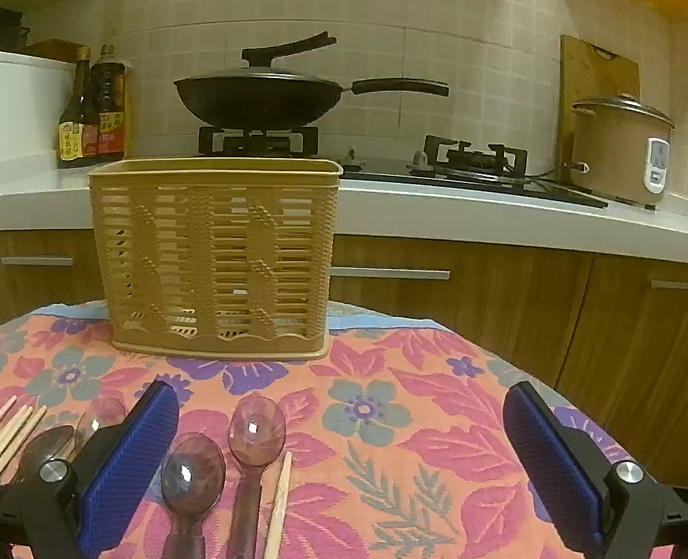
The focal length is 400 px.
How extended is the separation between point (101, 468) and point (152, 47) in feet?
3.619

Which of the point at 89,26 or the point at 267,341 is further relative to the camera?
the point at 89,26

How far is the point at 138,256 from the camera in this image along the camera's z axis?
265 millimetres

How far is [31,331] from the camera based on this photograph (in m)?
0.290

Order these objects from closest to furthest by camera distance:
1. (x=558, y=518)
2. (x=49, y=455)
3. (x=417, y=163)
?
(x=558, y=518), (x=49, y=455), (x=417, y=163)

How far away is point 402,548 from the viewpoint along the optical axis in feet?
0.528

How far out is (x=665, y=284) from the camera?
0.504 metres

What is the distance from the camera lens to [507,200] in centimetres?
45.3

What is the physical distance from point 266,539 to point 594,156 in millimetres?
949

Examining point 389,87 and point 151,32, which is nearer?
point 389,87

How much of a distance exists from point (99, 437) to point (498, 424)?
246mm

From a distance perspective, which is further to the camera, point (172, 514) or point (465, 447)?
point (465, 447)

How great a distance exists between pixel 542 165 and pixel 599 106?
0.313 m

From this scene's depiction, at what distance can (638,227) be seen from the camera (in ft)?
1.481

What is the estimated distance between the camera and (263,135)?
67.9cm

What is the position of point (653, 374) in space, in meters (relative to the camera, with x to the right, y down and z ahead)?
(0.597, 0.184, 0.586)

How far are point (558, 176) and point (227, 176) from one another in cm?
102.1

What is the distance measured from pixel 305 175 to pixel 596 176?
808 mm

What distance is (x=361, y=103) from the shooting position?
3.072 ft

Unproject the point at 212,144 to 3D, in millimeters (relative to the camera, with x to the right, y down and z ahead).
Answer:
(-252, -260, 711)

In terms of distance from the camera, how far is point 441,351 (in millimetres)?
333

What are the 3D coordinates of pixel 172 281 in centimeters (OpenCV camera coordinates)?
(-12.6, 0.1, 27.4)

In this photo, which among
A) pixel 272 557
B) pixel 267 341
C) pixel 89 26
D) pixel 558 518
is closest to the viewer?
pixel 558 518
